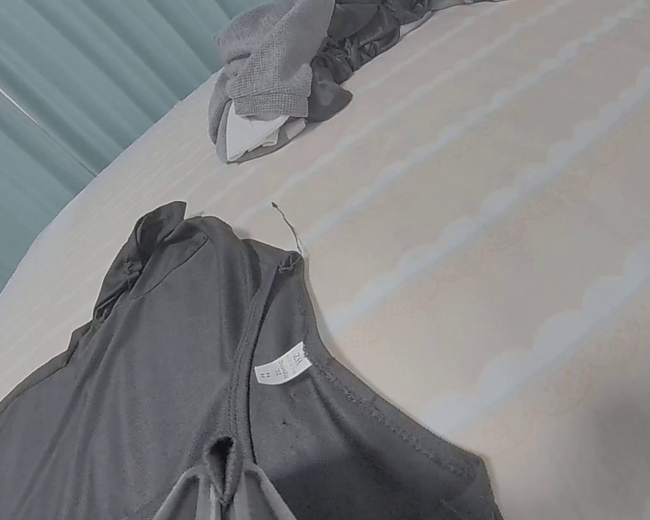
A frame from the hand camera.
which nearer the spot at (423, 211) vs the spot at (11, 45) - The spot at (423, 211)
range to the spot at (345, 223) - 238 millimeters
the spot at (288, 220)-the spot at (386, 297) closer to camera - The spot at (386, 297)
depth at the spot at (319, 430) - 145 millimeters
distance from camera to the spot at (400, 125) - 286 millimeters
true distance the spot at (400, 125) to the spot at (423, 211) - 109 millimeters
